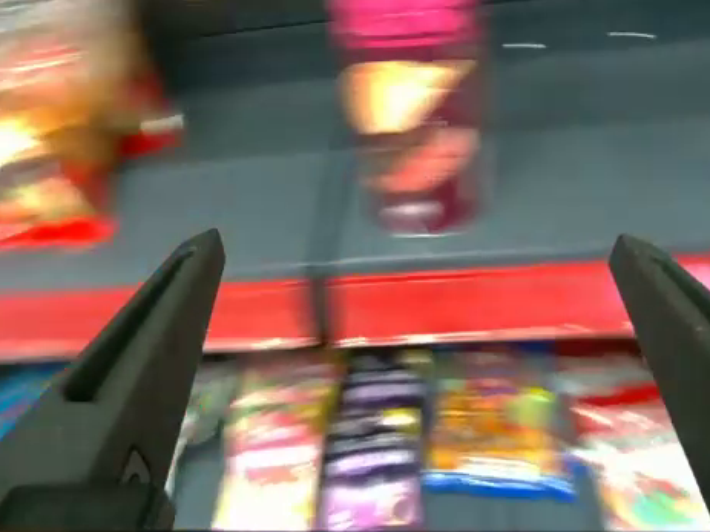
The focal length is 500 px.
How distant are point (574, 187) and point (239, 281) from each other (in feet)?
0.69

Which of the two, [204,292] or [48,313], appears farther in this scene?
[48,313]

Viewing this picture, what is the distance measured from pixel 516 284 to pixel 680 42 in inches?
14.41

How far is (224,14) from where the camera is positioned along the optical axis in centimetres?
50.6

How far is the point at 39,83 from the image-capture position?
14.31 inches

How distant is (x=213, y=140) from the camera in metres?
0.44

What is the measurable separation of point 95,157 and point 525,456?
20.76 inches

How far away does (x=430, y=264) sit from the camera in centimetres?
27.0

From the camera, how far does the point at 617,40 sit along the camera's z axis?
46.0 cm

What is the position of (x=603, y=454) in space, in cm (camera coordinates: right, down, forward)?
(28.5, 21.7, 55.6)

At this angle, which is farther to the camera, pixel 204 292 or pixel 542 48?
pixel 542 48

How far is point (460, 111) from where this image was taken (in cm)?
24.7

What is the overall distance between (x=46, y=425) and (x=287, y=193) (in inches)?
11.32

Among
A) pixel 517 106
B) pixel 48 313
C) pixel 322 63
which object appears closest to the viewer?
pixel 48 313

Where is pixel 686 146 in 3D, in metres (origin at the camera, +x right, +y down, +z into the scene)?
(0.222, -0.080, 0.323)

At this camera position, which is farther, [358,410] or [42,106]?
[358,410]

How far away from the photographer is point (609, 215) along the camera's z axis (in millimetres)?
280

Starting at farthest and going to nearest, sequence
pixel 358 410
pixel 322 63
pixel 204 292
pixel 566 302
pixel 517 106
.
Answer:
1. pixel 358 410
2. pixel 322 63
3. pixel 517 106
4. pixel 566 302
5. pixel 204 292

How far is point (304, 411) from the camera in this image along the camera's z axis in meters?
0.65

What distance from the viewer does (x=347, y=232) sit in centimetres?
30.5

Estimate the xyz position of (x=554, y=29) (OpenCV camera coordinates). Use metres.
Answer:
(0.188, -0.222, 0.462)

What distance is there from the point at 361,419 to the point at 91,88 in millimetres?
475

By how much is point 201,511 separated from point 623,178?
0.61 m
